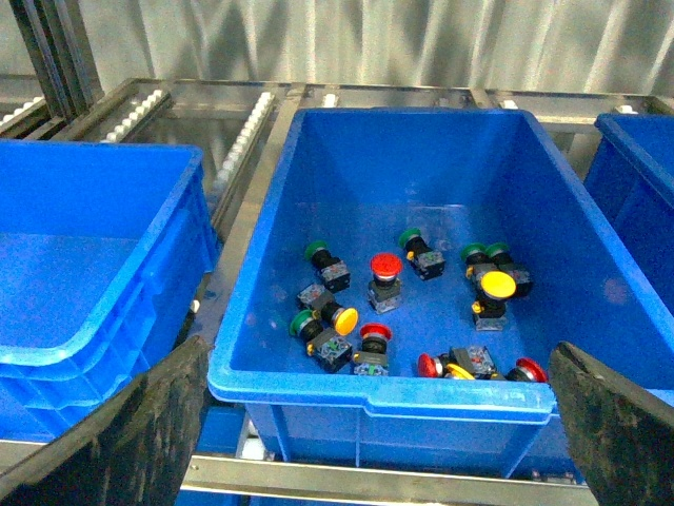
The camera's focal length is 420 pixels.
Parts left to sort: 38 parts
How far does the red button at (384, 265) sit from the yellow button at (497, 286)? 13.8 cm
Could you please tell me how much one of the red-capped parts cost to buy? I'm afraid the price can't be told from a photo.
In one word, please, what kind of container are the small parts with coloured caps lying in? Bin
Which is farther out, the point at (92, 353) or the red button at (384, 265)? the red button at (384, 265)
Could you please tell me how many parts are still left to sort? 38 parts
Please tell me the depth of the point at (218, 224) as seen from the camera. 67.5 cm
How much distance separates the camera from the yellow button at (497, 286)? 50.7 cm
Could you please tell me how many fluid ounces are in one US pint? One US pint is 16 US fluid ounces.
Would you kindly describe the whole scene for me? A blue bin in the middle holds scattered small black parts with red, green and yellow caps, with other blue bins partly visible on either side. Metal rails and frame pieces can be seen around them. Two dark gripper fingers reach in from the lower corners.
